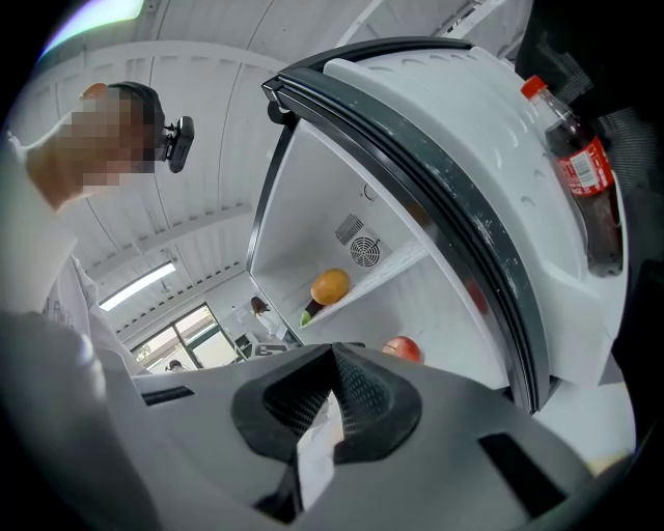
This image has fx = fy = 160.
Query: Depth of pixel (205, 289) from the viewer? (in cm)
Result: 892.7cm
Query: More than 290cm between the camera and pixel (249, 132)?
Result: yes
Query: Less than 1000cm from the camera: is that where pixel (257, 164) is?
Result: yes
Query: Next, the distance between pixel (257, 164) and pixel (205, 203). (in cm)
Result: 293.9cm
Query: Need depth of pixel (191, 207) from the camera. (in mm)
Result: 5173mm
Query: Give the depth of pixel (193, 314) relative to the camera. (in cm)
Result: 869.8cm
